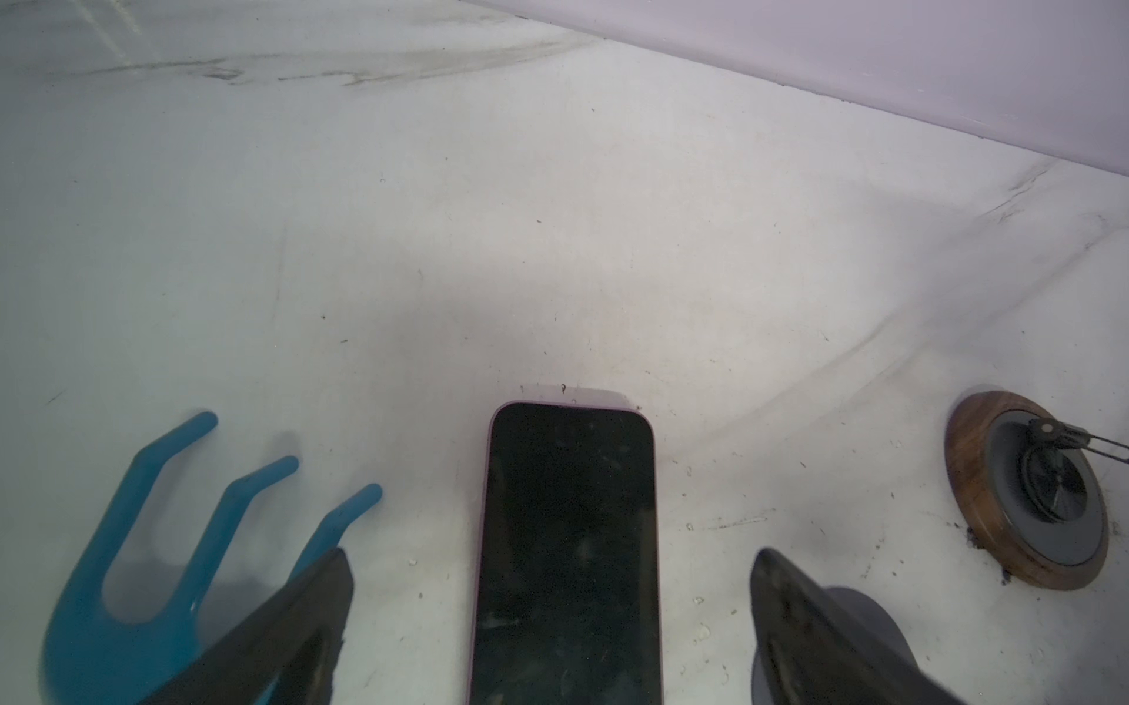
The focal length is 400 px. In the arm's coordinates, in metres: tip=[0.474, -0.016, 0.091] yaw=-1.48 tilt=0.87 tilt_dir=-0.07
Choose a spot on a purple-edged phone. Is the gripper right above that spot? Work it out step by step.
Purple-edged phone: pixel (566, 613)
Where the gripper would land: (526, 552)
Offset right in the picture ≈ 0.016 m
Offset up in the picture ≈ -0.020 m
Picture right, in the arm's axes = (cos(yaw), sin(yaw)) = (cos(-1.48), sin(-1.48)) = (0.091, -0.996)
Picture up, in the arm's axes = (-sin(yaw), cos(yaw)) = (0.996, 0.091)
Move = offset right × picture right + offset up × picture up = 0.016 × (0.091, -0.996) + (-0.020) × (0.996, 0.091) = (-0.018, -0.018) m
Target = tip + move = (0.474, -0.016) + (-0.018, -0.018) = (0.456, -0.034) m
Length of the move = √((-0.018)² + (-0.018)²) = 0.025 m
Lined up (within 0.02 m)? 0.025 ≥ 0.02, so no
